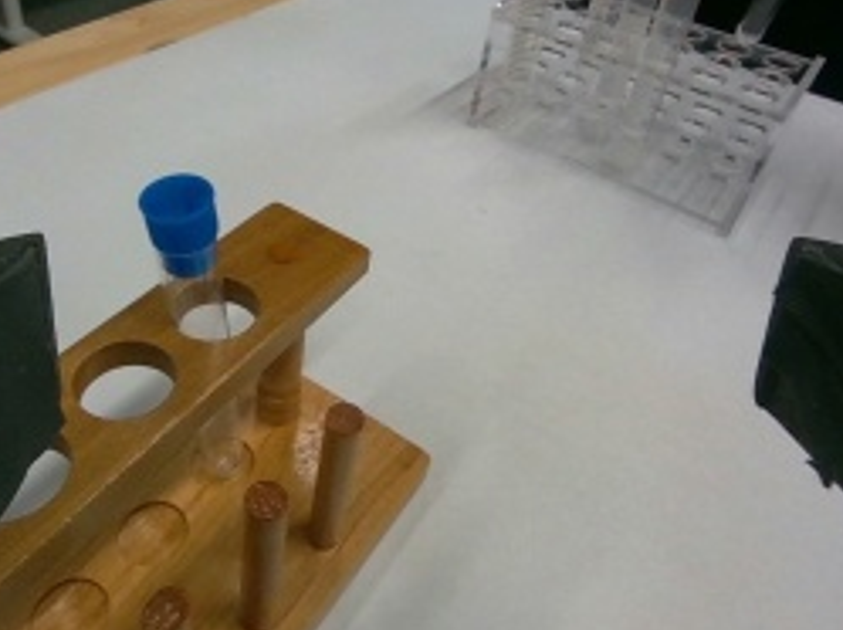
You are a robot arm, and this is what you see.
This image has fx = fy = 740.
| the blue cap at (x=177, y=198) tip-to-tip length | 2.2 cm. |
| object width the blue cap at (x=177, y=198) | 1.4 cm. |
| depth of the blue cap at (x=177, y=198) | 16.0 cm. |
